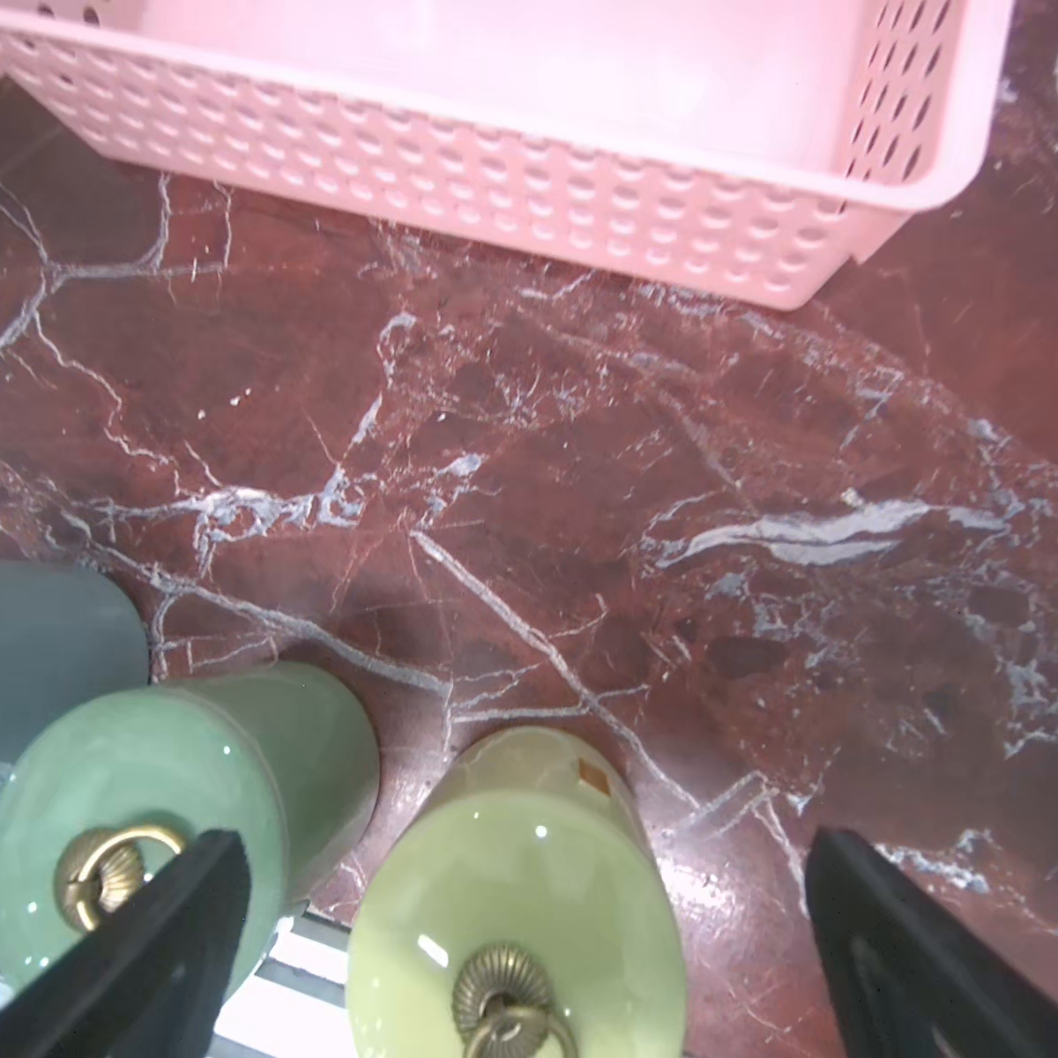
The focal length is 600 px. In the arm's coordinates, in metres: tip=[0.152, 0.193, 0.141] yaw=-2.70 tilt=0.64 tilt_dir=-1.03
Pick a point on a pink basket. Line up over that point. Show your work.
Pink basket: pixel (472, 174)
Where the gripper would land: (541, 780)
Gap right in the picture ~ -0.024 m
Gap up in the picture ~ 0.175 m
Picture right, in the arm's axes = (cos(yaw), sin(yaw)) = (cos(-2.70), sin(-2.70)) = (-0.904, -0.427)
Picture up, in the arm's axes = (-sin(yaw), cos(yaw)) = (0.427, -0.904)
Move = gap right * picture right + gap up * picture up = -0.024 * (-0.904, -0.427) + 0.175 * (0.427, -0.904) = (0.096, -0.148) m
Goal = tip + move = (0.152, 0.193) + (0.096, -0.148) = (0.248, 0.045) m
Distance to move = sqrt(0.096**2 + (-0.148)**2) = 0.176 m
Lined up before moving (within 0.02 m)? 0.176 >= 0.02, so no
